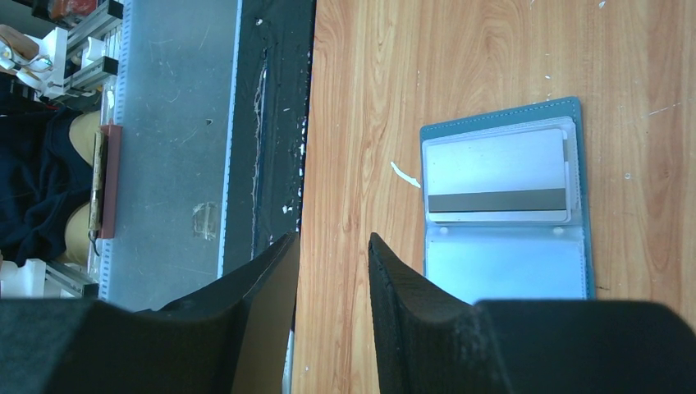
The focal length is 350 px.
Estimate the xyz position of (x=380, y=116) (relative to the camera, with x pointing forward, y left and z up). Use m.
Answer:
(0.299, -0.030, 0.067)

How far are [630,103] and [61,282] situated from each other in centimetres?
93.1

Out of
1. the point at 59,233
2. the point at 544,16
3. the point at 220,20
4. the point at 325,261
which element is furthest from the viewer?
the point at 59,233

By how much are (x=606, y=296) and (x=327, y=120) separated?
0.250 meters

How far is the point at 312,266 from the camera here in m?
0.334

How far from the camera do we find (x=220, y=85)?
1.463 ft

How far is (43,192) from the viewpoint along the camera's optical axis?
880mm

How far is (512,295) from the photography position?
8.56 inches

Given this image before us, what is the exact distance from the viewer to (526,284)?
0.214 metres

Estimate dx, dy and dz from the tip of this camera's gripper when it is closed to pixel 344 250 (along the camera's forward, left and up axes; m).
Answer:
(0.164, -0.006, -0.030)

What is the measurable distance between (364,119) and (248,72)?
0.600ft

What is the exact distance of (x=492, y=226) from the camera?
23.0 centimetres

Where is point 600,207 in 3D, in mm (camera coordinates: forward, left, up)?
(202, -148, -7)

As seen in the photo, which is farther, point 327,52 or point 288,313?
point 327,52

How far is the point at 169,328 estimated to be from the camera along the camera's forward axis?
43 mm

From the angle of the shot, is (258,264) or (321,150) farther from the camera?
(321,150)

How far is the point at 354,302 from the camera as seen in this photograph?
0.993 ft

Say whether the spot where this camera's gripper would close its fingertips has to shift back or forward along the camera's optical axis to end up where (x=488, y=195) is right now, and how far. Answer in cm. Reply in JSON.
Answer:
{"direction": "forward", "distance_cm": 7.9}

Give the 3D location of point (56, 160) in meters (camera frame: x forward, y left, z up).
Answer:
(0.886, 0.731, 0.088)

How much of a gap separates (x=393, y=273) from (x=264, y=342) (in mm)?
38

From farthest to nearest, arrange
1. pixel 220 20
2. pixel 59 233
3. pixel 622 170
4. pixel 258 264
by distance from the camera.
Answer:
pixel 59 233 → pixel 220 20 → pixel 622 170 → pixel 258 264

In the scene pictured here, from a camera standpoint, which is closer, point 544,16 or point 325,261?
point 544,16

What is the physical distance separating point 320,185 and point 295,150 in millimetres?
52

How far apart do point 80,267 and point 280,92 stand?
67.9 cm

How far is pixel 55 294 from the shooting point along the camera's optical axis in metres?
0.759

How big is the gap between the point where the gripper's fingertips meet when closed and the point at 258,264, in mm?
47

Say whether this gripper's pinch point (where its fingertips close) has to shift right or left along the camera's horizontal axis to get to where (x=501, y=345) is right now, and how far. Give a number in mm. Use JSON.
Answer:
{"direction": "right", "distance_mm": 20}
